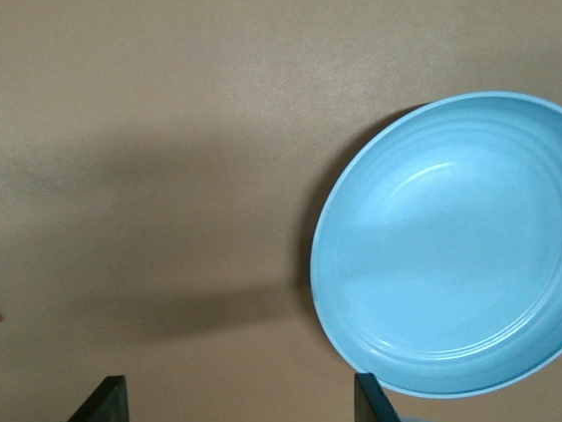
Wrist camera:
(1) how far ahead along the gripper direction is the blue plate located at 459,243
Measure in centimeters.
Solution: 9.7
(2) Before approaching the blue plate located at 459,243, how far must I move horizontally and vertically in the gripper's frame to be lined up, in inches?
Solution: right by 5.5 / up by 1.8
